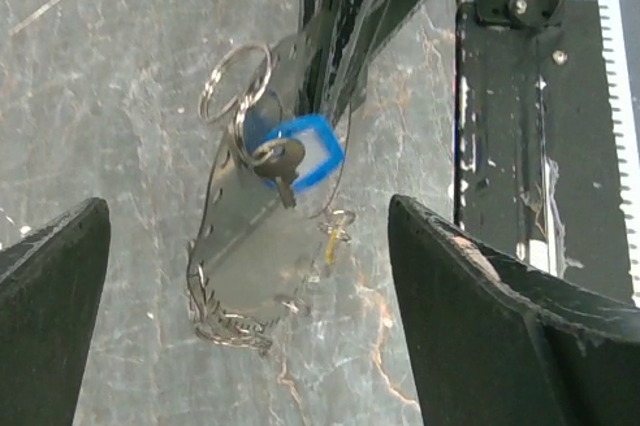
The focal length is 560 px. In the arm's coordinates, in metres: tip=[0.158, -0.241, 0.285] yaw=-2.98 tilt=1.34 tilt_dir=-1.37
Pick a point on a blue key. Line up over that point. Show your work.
Blue key: at (311, 130)
Where the gripper would land: (246, 209)
Gap right in the picture ~ 0.019 m
Gap up in the picture ~ 0.018 m
Picture right, in the arm's axes = (cos(yaw), sin(yaw)) = (cos(-2.98), sin(-2.98)) = (-0.987, -0.161)
Picture up, in the arm's axes = (-sin(yaw), cos(yaw)) = (0.161, -0.987)
Move = gap right * picture right + gap up * picture up = 0.019 * (-0.987, -0.161) + 0.018 * (0.161, -0.987) = (-0.016, -0.021) m
Target = tip + move = (0.158, -0.241) + (-0.016, -0.021) = (0.142, -0.262) m
Length of the move = sqrt((-0.016)**2 + (-0.021)**2) = 0.026 m
Lined up before the move (within 0.02 m)? 0.026 >= 0.02, so no
